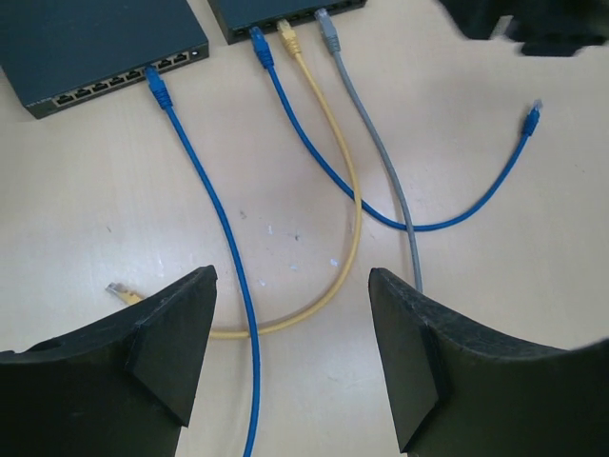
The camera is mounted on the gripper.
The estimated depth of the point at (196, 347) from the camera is 12.4 cm.
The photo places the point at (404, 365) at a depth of 9.9 cm.
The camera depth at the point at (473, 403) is 6.0 cm.
